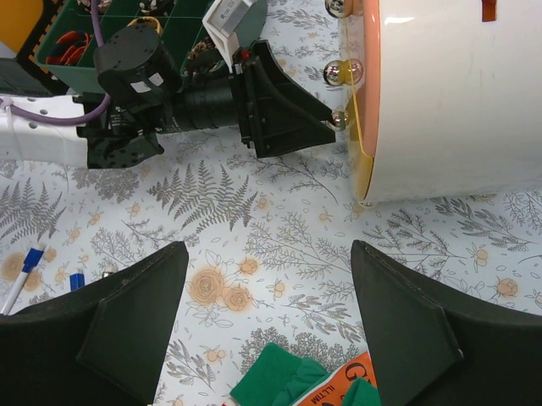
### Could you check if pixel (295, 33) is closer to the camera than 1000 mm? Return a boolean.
true

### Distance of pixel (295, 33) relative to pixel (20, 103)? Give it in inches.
Around 15.0 in, point to point.

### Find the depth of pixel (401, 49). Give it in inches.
7.1 in, roughly.

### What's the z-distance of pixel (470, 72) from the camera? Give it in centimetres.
18.1 cm from the camera.

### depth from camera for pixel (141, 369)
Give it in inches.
Approximately 3.9 in.

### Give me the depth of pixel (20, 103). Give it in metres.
Pixel (20, 103) sits about 0.323 m away.

